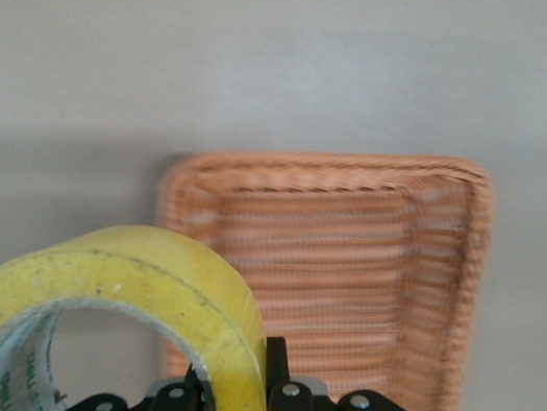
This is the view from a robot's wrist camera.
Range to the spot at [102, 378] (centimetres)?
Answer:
35 cm
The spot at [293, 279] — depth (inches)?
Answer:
14 in
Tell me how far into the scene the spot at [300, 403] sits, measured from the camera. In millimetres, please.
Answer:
110 mm
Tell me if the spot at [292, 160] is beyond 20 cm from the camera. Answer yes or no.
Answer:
yes
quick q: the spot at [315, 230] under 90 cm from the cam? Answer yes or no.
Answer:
yes
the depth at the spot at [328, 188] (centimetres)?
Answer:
34 cm
